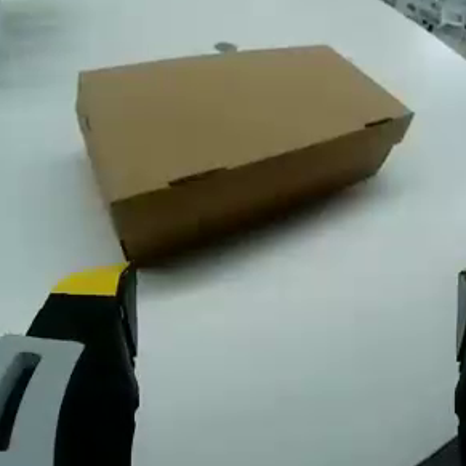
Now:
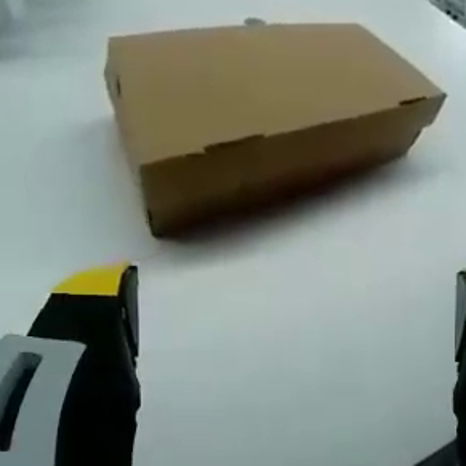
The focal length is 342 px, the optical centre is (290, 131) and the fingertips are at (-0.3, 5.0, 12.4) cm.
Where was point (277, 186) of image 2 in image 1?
[238, 217]
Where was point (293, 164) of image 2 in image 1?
[258, 192]
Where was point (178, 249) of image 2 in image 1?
[150, 277]
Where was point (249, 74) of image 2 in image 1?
[214, 105]
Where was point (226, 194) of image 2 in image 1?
[188, 227]
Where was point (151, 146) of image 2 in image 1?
[122, 178]
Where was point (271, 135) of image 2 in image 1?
[233, 167]
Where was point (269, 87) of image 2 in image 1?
[234, 117]
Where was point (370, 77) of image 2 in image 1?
[339, 99]
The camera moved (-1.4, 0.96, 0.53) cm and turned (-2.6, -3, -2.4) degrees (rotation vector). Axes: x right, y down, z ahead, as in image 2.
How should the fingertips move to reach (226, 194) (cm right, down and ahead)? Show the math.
Match in image 1: (188, 227)
Lens distortion: too large to triangulate
Depth by eye ≈ 24.5 cm
Right of the camera = (x - centre x) · depth / focal length = (226 - 290) · 24.5 / 342 = -4.6 cm
Down from the camera = (y - centre y) · depth / focal length = (194 - 131) · 24.5 / 342 = 4.5 cm
Offset = (right, down, depth) - fingertips = (-4.6, 4.5, 24.5) - (-0.3, 5.0, 12.4) = (-4.3, -0.5, 12.1) cm
If I closed now, would that point be between the fingertips? no
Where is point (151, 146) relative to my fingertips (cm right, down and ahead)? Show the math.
Match in image 1: (122, 178)
Lens distortion: too large to triangulate
Depth by eye ≈ 19.0 cm
Right of the camera ≈ -8.3 cm
Down from the camera ≈ 0.9 cm
Offset = (right, down, depth) - fingertips = (-8.3, 0.9, 19.0) - (-0.3, 5.0, 12.4) = (-8.0, -4.1, 6.6) cm
If I closed now, would that point be between the fingertips? no
